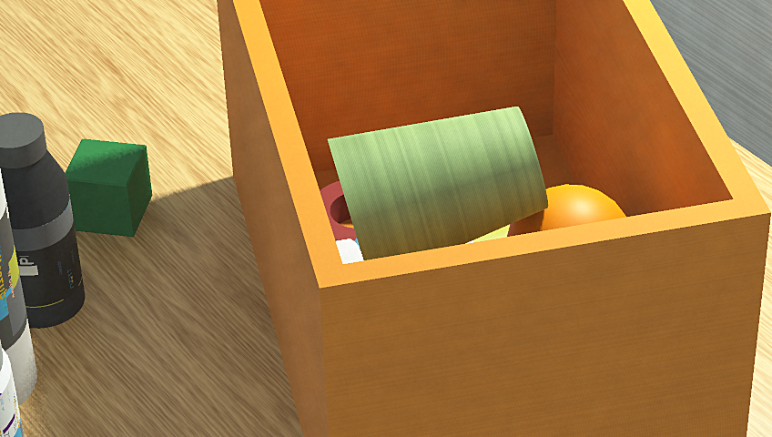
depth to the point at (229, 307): 115.1 centimetres
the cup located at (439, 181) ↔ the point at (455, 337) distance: 7.2 centimetres
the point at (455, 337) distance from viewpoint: 93.8 centimetres
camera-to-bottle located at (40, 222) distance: 109.9 centimetres
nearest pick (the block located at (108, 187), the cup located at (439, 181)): the cup
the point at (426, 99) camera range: 121.9 centimetres
